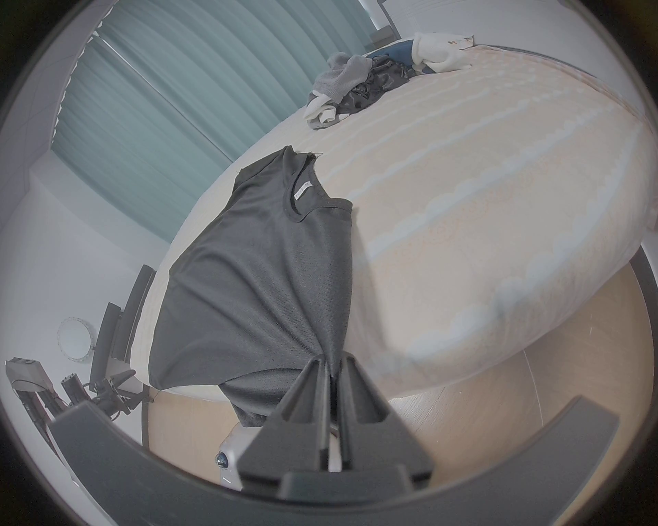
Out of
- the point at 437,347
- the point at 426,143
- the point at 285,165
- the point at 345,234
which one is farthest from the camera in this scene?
the point at 285,165

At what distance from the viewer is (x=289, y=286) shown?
142 mm

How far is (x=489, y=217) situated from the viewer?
0.296 ft

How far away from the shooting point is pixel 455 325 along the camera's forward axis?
0.266 ft

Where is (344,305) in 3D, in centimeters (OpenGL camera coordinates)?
(1.0, -2.7, -10.9)

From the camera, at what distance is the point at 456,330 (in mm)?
80

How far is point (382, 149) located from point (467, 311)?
0.670 ft

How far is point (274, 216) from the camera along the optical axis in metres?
0.222

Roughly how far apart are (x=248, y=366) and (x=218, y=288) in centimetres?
12.2

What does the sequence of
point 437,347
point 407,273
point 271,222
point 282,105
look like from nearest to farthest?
1. point 437,347
2. point 407,273
3. point 271,222
4. point 282,105

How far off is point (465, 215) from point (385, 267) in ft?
0.223

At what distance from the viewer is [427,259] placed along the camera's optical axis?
4.14 inches

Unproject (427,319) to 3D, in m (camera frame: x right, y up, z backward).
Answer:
(0.057, -0.032, -0.090)

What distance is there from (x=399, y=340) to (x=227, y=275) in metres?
0.209

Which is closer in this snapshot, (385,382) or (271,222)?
(385,382)

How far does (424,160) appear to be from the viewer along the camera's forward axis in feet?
0.484

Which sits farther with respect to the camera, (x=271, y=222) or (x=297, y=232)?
(x=271, y=222)

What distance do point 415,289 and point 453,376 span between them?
0.061m

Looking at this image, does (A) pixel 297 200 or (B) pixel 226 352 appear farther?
(A) pixel 297 200

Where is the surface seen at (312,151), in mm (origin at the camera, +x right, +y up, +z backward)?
(-30, 215, -310)

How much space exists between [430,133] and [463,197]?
122 mm

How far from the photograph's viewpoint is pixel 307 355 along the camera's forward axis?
107mm

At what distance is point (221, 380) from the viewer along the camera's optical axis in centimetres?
13.8
